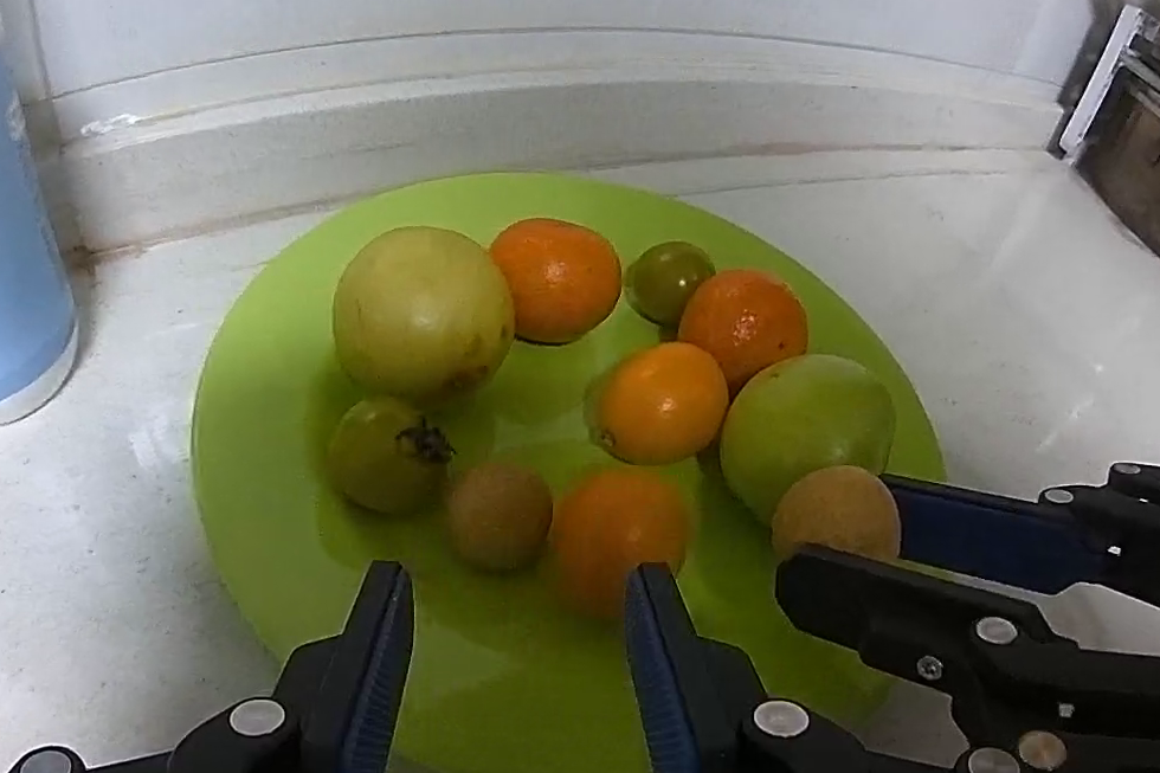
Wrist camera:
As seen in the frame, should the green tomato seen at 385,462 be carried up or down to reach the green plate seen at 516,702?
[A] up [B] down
B
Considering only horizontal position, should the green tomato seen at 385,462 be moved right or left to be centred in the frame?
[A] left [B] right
B
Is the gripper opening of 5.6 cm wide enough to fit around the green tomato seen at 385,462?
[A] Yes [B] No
A
